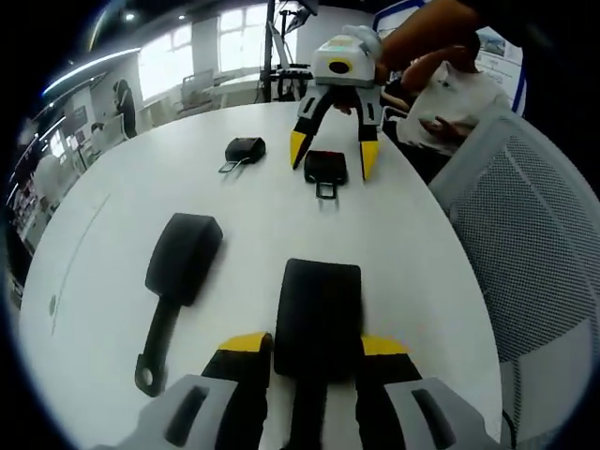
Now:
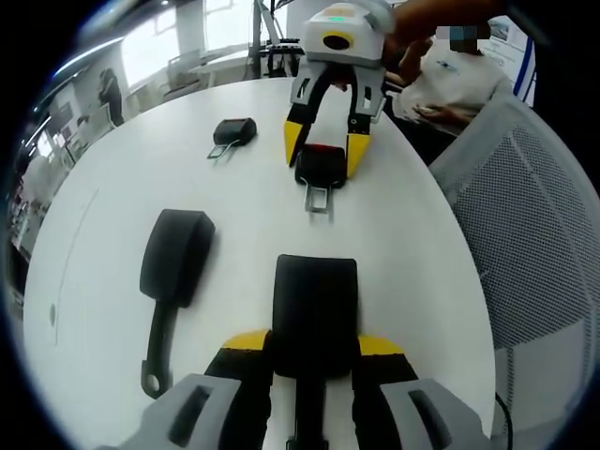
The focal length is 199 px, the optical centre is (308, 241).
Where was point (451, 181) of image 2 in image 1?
[450, 197]
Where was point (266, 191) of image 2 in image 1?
[273, 204]
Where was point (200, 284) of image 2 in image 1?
[204, 285]
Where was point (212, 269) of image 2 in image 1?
[217, 272]
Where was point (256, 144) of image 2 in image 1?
[265, 162]
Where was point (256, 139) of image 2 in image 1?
[265, 157]
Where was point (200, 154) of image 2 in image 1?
[211, 168]
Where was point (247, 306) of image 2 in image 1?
[249, 307]
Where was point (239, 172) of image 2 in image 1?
[248, 186]
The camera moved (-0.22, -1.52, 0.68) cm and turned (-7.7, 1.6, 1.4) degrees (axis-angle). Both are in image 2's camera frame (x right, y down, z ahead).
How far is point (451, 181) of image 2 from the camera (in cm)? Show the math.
In image 1: (450, 197)
Lens distortion: too large to triangulate
Depth ≈ 21.2 cm
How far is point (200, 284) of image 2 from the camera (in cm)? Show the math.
In image 1: (204, 285)
Lens distortion: too large to triangulate
Depth ≈ 13.9 cm
